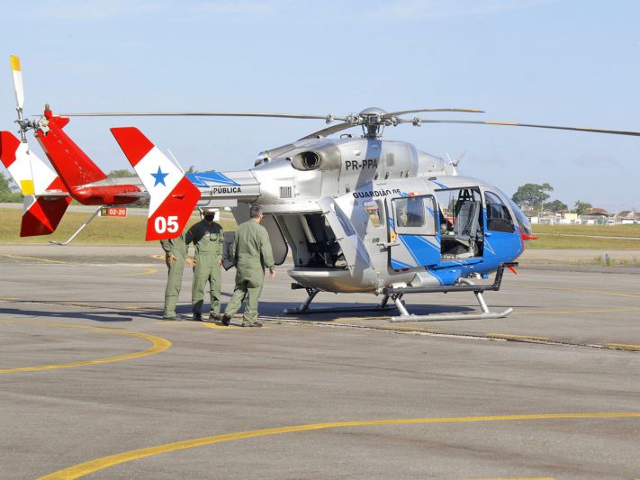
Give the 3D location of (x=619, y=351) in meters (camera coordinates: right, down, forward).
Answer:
(4.66, 1.73, 15.46)

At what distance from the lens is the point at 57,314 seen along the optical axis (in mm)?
20289

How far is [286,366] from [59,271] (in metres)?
24.1

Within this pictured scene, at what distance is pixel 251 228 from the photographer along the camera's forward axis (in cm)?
1847

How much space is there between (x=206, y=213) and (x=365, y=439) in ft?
37.4

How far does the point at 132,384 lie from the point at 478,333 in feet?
26.8

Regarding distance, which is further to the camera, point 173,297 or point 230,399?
point 173,297

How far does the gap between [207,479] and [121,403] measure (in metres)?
3.23

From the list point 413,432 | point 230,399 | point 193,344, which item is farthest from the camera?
point 193,344

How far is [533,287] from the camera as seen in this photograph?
31.0m

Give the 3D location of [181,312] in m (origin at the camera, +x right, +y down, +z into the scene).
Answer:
(-3.00, 1.58, 21.45)

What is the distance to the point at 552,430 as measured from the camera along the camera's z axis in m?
8.87

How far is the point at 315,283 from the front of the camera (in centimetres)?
1956

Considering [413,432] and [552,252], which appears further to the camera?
[552,252]

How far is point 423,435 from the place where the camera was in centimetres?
861

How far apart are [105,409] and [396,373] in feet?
14.1

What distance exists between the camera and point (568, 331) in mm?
18314

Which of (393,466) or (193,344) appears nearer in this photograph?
(393,466)

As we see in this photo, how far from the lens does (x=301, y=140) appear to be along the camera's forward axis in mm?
19716

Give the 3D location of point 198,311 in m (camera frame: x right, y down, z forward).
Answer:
(-2.41, 1.41, 19.66)

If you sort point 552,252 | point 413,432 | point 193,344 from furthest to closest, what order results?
point 552,252 → point 193,344 → point 413,432

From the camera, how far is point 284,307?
75.7ft

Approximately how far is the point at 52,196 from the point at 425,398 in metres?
10.6
